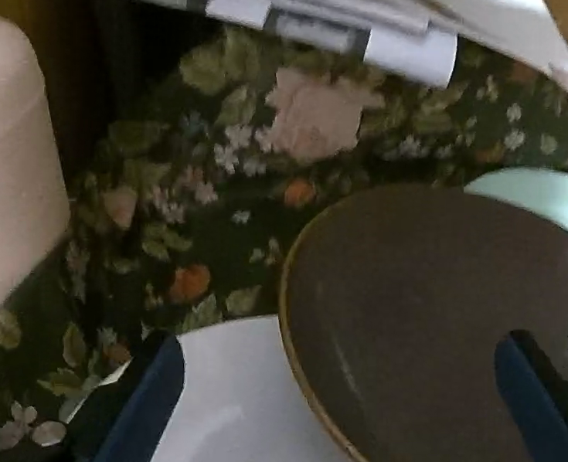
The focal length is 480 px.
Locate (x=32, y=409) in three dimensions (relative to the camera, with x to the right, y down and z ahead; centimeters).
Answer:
(-9.5, 6.6, 15.0)

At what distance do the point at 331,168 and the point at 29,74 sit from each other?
186 millimetres

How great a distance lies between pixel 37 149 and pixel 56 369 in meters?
0.081

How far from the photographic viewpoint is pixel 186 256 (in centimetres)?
24.7

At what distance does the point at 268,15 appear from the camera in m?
0.188

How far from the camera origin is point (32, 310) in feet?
0.489

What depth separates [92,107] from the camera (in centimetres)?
27.0

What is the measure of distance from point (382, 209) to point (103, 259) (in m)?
0.135

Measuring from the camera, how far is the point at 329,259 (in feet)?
0.655

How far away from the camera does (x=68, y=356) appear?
16.6 cm

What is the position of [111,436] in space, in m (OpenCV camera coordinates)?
(-0.032, 0.038, 0.077)

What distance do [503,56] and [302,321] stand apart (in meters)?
0.192

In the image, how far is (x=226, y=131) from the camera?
0.257 metres

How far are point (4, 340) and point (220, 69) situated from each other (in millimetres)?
165

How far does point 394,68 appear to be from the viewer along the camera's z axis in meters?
0.191

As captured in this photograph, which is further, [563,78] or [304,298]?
[563,78]

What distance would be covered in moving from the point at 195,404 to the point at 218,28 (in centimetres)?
17.8

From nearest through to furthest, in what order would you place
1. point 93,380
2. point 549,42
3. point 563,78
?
point 93,380 → point 549,42 → point 563,78

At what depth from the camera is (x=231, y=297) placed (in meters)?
0.226

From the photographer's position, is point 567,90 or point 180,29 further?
point 567,90

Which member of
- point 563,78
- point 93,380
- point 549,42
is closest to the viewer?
point 93,380

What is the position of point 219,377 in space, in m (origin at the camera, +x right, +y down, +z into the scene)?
(-0.026, 0.057, 0.179)

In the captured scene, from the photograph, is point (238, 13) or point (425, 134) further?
point (425, 134)
